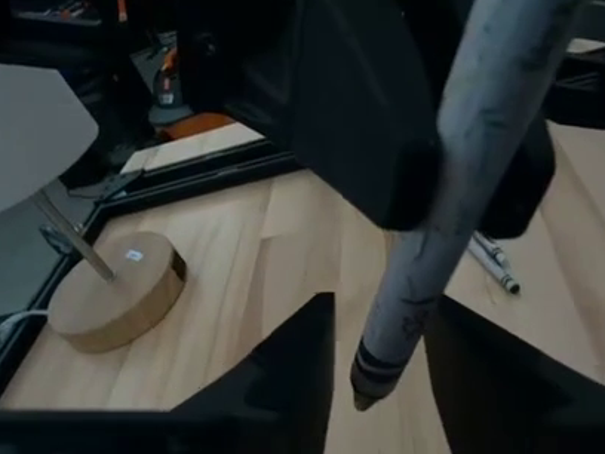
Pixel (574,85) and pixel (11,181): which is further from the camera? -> pixel (11,181)
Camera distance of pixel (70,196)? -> around 296.5 centimetres
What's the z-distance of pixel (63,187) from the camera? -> around 309.5 centimetres
